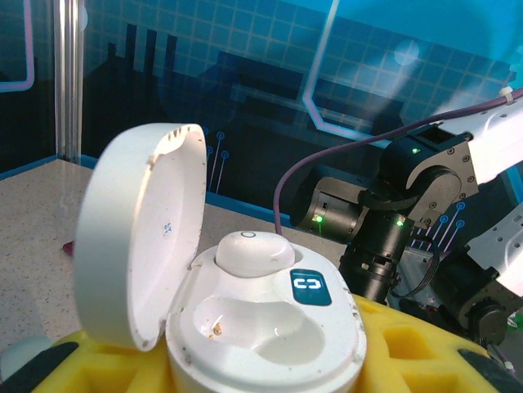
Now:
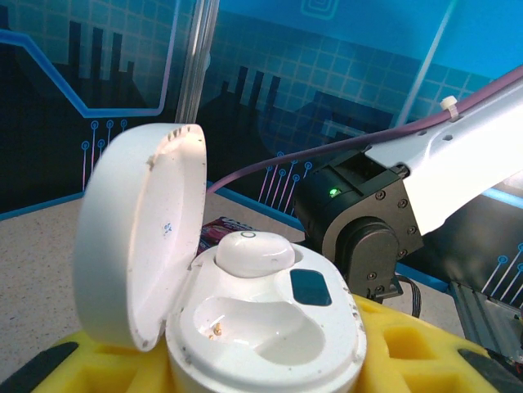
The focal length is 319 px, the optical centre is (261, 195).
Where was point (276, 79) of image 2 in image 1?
[172, 39]
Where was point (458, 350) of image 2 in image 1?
on the gripper
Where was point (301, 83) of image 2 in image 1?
[202, 43]
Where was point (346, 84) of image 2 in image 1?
[250, 42]
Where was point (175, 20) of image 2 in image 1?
out of view
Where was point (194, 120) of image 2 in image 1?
[81, 93]
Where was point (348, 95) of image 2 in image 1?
[254, 54]
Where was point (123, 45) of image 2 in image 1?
out of view
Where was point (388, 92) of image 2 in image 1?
[295, 50]
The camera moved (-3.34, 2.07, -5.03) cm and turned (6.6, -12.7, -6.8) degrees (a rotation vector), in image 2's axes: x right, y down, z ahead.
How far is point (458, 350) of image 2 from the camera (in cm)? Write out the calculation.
In image 1: it moves with the camera, so can't triangulate
Depth by eye ≈ 6.1 cm
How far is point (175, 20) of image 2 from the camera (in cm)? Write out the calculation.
In image 1: out of view, so can't triangulate
Depth by eye ≈ 69.2 cm
